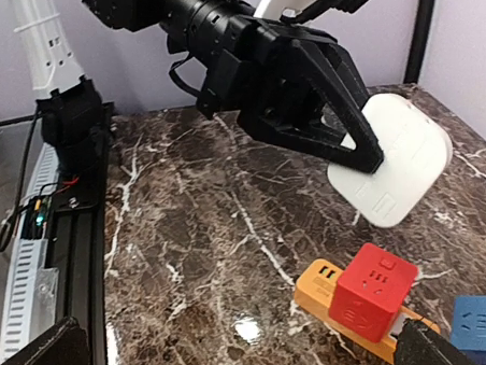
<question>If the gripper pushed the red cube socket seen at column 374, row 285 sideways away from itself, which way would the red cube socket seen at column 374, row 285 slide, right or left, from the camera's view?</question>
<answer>right</answer>
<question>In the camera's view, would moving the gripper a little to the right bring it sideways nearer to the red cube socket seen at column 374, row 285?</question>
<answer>yes</answer>
